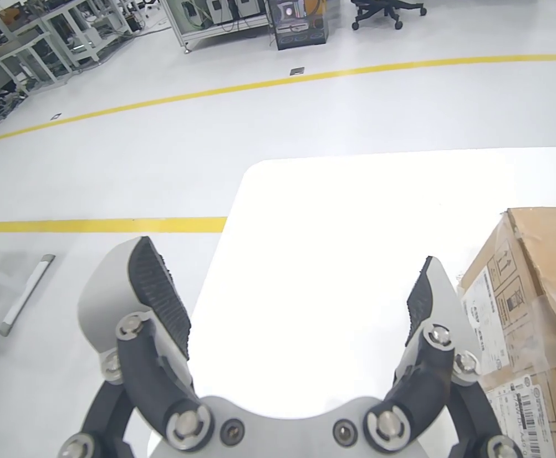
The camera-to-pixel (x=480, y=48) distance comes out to 6 feet.
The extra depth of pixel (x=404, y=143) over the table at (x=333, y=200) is 3 feet.
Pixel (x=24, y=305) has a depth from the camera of 4 feet.
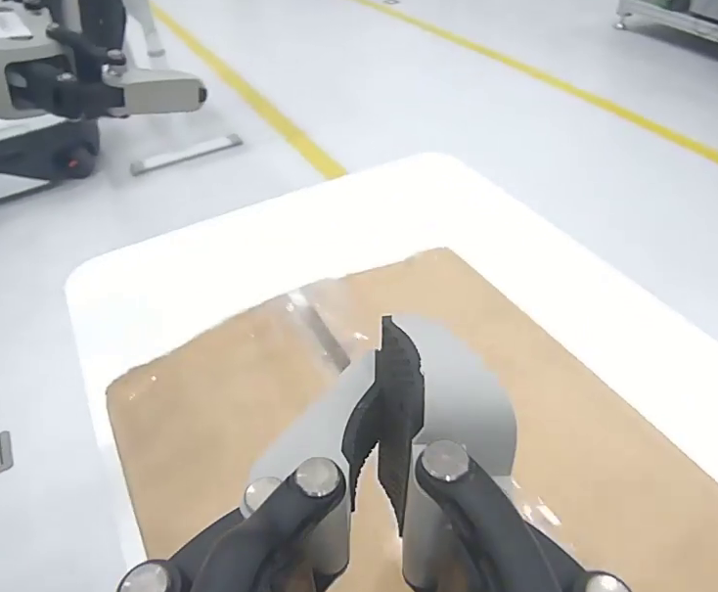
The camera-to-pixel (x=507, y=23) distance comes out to 11 feet.
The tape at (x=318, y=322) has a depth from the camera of 1 foot.
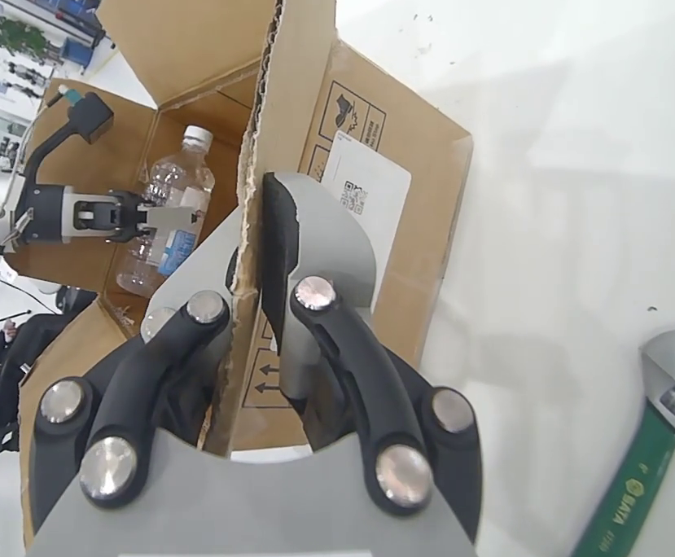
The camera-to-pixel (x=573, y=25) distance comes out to 1 foot.
